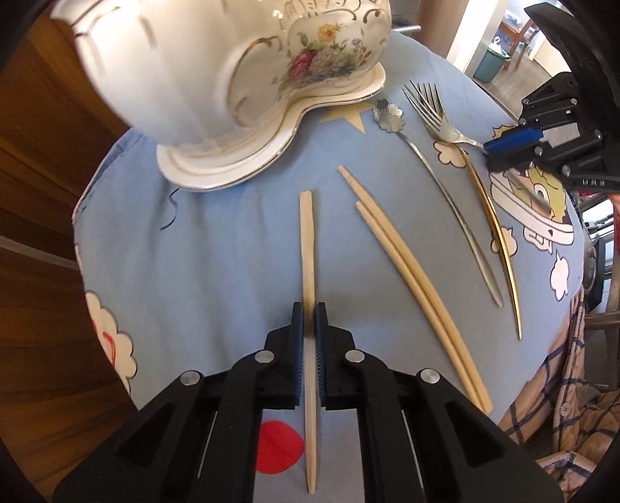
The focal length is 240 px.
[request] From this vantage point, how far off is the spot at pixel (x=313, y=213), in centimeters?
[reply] About 13.8 cm from the camera.
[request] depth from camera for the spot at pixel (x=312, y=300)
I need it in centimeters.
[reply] I'd say 12.5 cm.
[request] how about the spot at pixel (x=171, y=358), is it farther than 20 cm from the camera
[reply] no
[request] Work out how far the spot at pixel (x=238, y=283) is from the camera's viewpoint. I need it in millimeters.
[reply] 128 mm or so.
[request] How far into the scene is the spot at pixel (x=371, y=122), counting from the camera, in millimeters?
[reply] It's about 155 mm away.
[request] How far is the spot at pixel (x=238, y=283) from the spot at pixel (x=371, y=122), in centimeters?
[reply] Somewhere around 14.7 cm.
